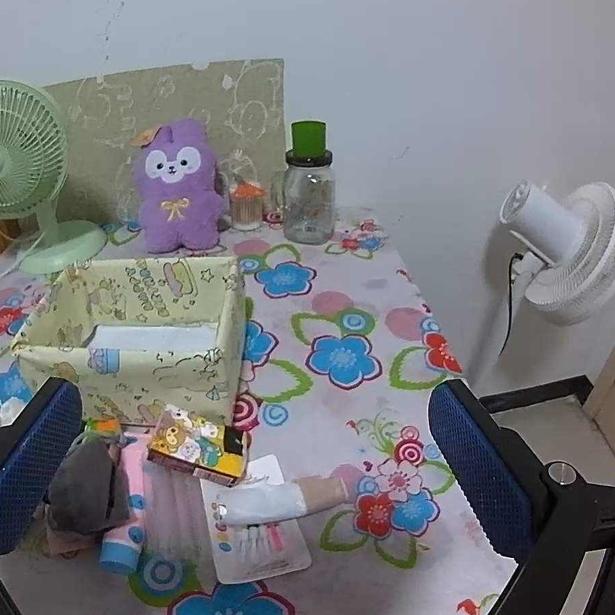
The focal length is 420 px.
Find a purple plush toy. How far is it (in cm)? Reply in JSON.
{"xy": [177, 189], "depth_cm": 63.9}
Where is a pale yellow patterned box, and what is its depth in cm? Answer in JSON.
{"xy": [136, 362], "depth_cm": 31.7}
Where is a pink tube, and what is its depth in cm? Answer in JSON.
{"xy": [134, 484], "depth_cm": 29.3}
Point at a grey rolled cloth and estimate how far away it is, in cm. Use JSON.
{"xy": [88, 484], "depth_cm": 25.5}
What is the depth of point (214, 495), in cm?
29.9
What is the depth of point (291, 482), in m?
0.292
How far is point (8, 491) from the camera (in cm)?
6.5
